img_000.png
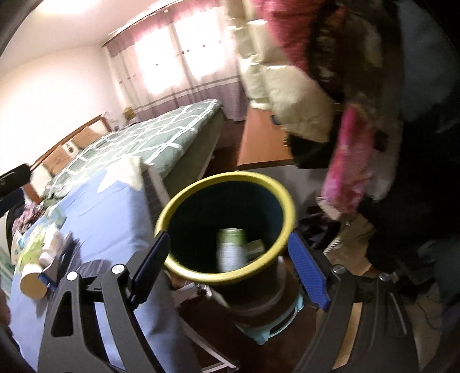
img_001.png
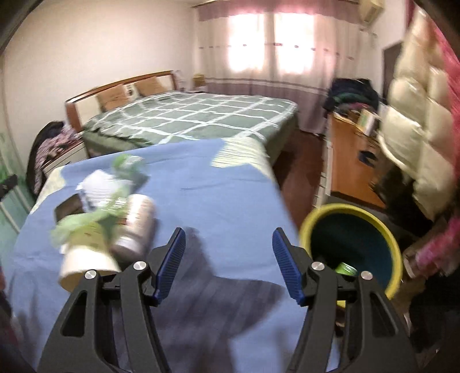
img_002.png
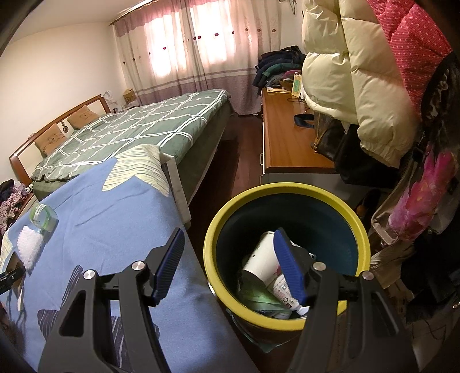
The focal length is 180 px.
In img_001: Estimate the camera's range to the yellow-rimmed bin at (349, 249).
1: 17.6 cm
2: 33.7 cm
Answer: 2
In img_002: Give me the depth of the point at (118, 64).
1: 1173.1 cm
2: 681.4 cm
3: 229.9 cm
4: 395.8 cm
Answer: 3
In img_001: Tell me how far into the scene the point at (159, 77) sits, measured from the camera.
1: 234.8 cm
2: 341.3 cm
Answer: 1
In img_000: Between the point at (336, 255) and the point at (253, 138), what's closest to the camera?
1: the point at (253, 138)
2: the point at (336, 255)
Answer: 2
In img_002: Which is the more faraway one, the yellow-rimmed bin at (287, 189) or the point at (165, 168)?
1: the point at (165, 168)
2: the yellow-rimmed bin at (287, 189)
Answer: 1
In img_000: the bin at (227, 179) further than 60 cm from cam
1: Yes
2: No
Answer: 2
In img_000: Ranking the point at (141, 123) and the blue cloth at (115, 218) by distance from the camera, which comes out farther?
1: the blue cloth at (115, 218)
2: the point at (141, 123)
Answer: 2
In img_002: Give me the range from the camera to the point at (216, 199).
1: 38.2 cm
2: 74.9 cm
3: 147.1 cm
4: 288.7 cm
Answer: 3
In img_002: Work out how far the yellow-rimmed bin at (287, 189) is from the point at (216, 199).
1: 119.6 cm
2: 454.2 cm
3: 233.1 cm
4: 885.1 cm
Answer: 1
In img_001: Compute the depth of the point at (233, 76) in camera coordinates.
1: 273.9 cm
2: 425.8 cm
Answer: 1
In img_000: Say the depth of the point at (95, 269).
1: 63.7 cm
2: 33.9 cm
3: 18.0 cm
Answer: 3
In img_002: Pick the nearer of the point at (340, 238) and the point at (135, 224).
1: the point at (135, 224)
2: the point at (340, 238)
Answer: 1
